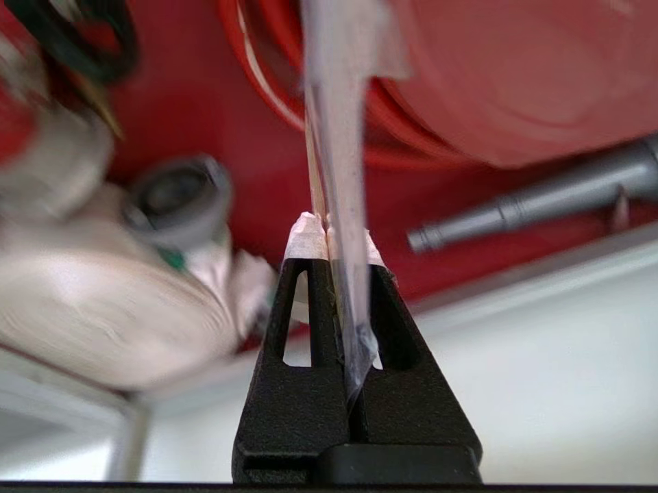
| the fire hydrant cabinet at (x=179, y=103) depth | 16 in. |
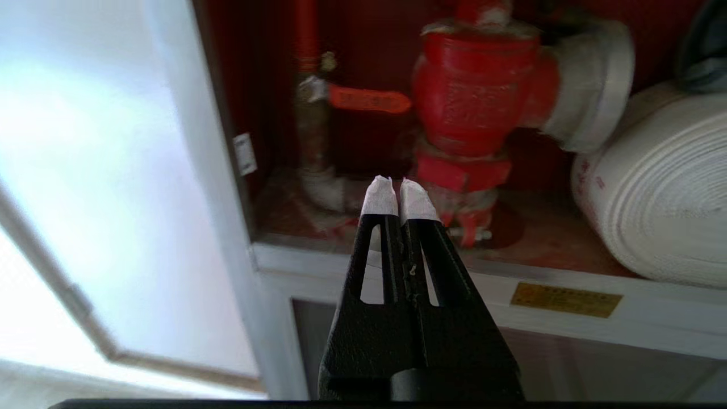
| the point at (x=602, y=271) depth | 14 in. |
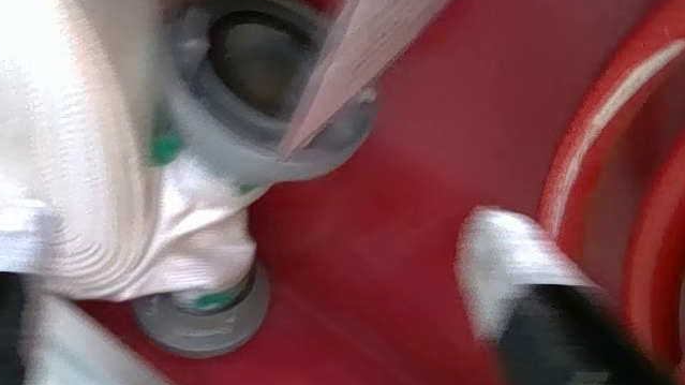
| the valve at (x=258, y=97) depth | 13 in. |
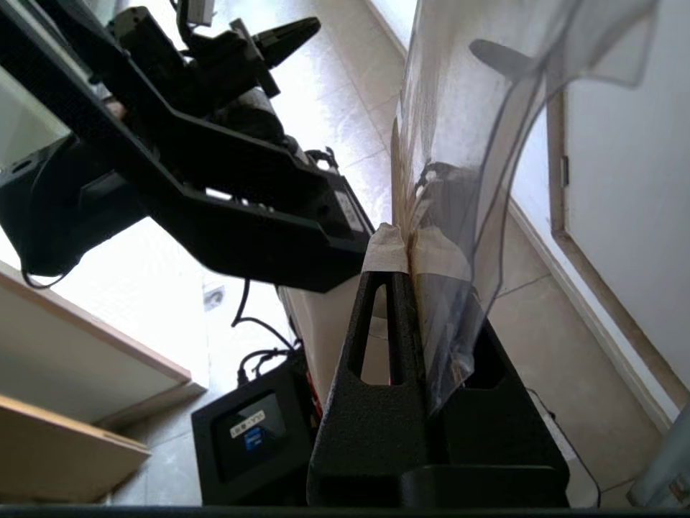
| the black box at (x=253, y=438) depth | 19 in. |
